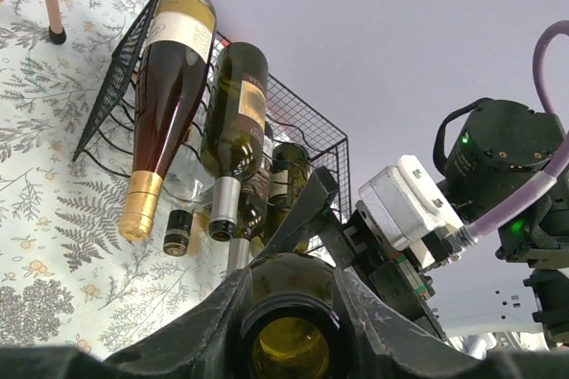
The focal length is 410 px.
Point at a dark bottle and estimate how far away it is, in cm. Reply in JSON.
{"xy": [183, 20], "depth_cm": 46.7}
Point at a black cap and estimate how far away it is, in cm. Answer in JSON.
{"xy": [180, 217], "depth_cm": 50.9}
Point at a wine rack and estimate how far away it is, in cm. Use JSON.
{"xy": [299, 125], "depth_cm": 87.3}
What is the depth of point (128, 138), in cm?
57.0
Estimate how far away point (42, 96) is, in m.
0.502
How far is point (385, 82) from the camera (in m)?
0.766
